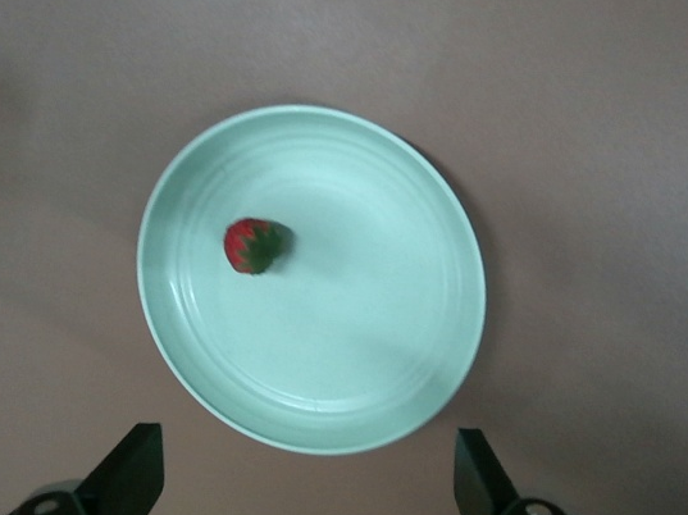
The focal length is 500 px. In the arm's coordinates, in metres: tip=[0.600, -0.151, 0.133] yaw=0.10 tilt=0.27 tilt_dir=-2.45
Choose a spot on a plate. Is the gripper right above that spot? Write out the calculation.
Plate: pixel (329, 352)
Where the gripper would land: (373, 322)
Error right in the picture ≈ -0.026 m
Error up in the picture ≈ -0.021 m
Picture right, in the arm's axes = (cos(yaw), sin(yaw)) = (cos(0.10), sin(0.10)) = (0.995, 0.100)
Picture up, in the arm's axes = (-sin(yaw), cos(yaw)) = (-0.100, 0.995)
Move = error right × picture right + error up × picture up = -0.026 × (0.995, 0.100) + (-0.021) × (-0.100, 0.995) = (-0.024, -0.023) m
Goal = tip + move = (0.600, -0.151) + (-0.024, -0.023) = (0.576, -0.174) m
Distance to move = √((-0.024)² + (-0.023)²) = 0.033 m
Lined up (within 0.02 m)? 0.033 ≥ 0.02, so no
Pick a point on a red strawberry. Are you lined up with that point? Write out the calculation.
Red strawberry: pixel (253, 242)
Where the gripper would land: (373, 322)
Error right in the picture ≈ -0.060 m
Error up in the picture ≈ 0.050 m
Picture right, in the arm's axes = (cos(yaw), sin(yaw)) = (cos(0.10), sin(0.10)) = (0.995, 0.100)
Picture up, in the arm's axes = (-sin(yaw), cos(yaw)) = (-0.100, 0.995)
Move = error right × picture right + error up × picture up = -0.060 × (0.995, 0.100) + 0.050 × (-0.100, 0.995) = (-0.065, 0.044) m
Goal = tip + move = (0.600, -0.151) + (-0.065, 0.044) = (0.535, -0.107) m
Distance to move = √((-0.065)² + 0.044²) = 0.078 m
Lined up (within 0.02 m)? 0.078 ≥ 0.02, so no
